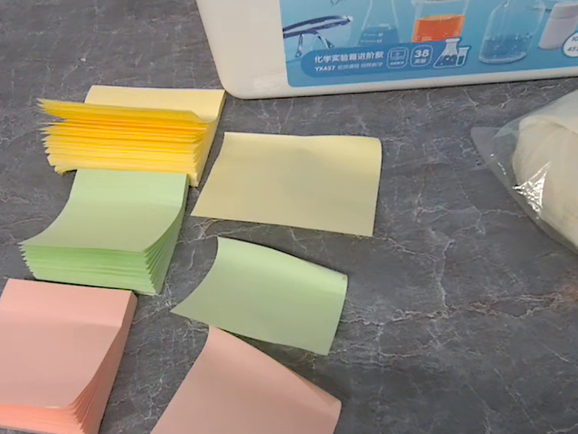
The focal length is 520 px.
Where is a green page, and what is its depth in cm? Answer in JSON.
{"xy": [264, 295], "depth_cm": 28.0}
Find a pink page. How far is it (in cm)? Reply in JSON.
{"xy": [244, 433], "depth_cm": 24.3}
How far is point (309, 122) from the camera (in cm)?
34.5
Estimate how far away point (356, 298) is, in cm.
28.0
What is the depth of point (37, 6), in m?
0.477
